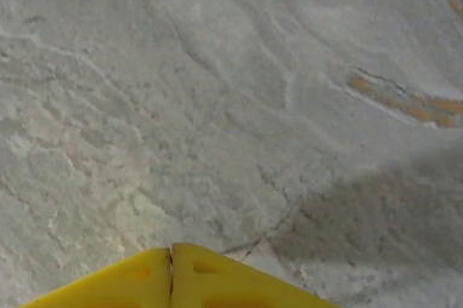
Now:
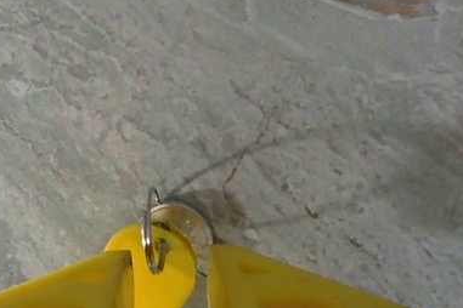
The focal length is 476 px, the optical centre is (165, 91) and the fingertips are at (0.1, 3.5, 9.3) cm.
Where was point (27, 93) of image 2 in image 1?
[30, 152]
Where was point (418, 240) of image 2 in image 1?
out of view
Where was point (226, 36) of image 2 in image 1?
[260, 122]
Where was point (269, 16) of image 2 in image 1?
[307, 107]
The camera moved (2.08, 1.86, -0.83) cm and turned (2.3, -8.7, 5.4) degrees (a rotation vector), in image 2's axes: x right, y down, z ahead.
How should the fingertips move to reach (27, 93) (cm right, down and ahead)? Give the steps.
Match in image 1: (30, 152)
Lens distortion: small
Corrected for the turn = (30, 152) rotated by (-2.3, 8.7, -5.4) degrees = (112, 178)
Disparity in x = 112 - 27 = 85 px
Pixels from centre = 112 - 165 = -53 px
Depth = (focal length · move right - pixels from centre · move ahead) / disparity = (476 · 2.08 - (-53) · (-0.83)) / 85 = (990.08 - 43.99) / 85 = 946.09 / 85 = 11.1 cm
Right of the camera = (x - centre x) · depth / focal length = (27 - 165) · 11.1 / 476 = -3.2 cm
Down from the camera = (y - centre y) · depth / focal length = (93 - 91) · 11.1 / 476 = 0.0 cm
From the fingertips = (right, down, depth) - fingertips = (-3.2, 0.0, 11.1) - (0.1, 3.5, 9.3) = (-3.3, -3.5, 1.8) cm
Is that point where the fingertips would close? no
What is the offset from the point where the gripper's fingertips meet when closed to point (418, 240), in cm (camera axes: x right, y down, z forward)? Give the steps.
Match in image 1: out of view, so can't triangulate
Estimated depth ≈ 9.6 cm
Right of the camera = (x - centre x) · depth / focal length = (418 - 165) · 9.6 / 476 = 5.1 cm
Down from the camera = (y - centre y) · depth / focal length = (240 - 91) · 9.6 / 476 = 3.0 cm
From the fingertips = (right, down, depth) - fingertips = (5.1, 3.0, 9.6) - (0.1, 3.5, 9.3) = (5.0, -0.5, 0.3) cm
Is that point where the fingertips would close? no
